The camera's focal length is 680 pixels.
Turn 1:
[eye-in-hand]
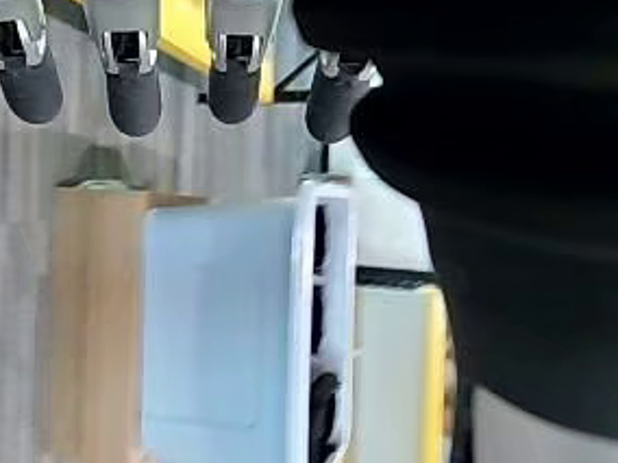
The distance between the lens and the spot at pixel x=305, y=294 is 888 millimeters.
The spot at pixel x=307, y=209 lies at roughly 885 millimeters from the camera.
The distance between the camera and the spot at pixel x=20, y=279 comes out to 929 millimeters.
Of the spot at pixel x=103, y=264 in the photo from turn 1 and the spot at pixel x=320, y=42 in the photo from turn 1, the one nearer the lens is the spot at pixel x=320, y=42 in the photo from turn 1.
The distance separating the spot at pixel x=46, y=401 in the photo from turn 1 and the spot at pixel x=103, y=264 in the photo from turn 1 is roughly 240 millimeters.
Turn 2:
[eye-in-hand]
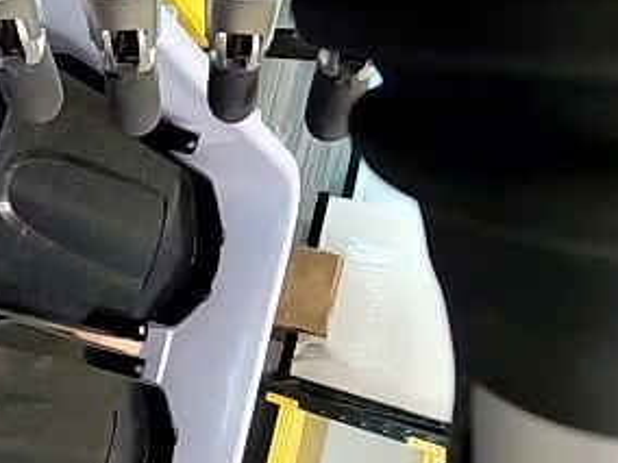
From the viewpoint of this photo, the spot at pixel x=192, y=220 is 453 millimeters away.
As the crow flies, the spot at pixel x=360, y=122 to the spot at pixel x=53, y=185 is 282 millimeters.
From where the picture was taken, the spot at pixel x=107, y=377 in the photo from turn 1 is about 975 millimeters away.
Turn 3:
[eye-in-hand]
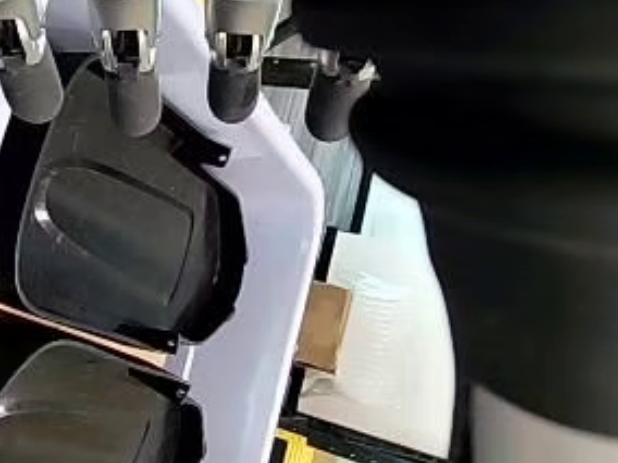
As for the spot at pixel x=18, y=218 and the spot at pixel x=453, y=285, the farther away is the spot at pixel x=18, y=218.
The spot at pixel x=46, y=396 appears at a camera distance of 316 millimeters.
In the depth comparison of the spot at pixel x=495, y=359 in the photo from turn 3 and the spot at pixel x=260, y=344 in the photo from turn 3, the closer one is the spot at pixel x=495, y=359 in the photo from turn 3.
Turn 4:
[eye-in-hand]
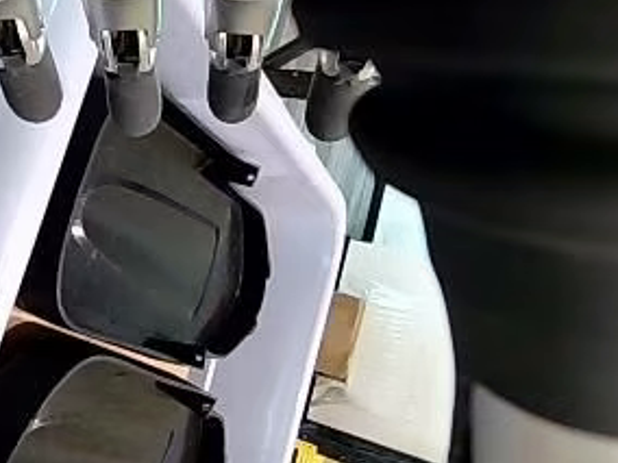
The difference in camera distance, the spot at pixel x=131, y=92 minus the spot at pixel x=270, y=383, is -331 millimeters.
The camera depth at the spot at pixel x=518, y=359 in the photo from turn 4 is 65 millimeters.
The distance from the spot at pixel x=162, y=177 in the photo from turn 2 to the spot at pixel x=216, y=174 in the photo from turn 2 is 55 millimeters.
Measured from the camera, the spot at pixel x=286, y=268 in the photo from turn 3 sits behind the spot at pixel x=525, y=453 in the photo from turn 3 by 442 millimeters.
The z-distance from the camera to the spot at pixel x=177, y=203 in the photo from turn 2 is 432 millimeters.
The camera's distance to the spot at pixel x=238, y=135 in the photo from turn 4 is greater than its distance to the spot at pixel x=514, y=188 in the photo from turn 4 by 317 millimeters.
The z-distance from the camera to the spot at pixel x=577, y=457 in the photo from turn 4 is 66 millimeters.
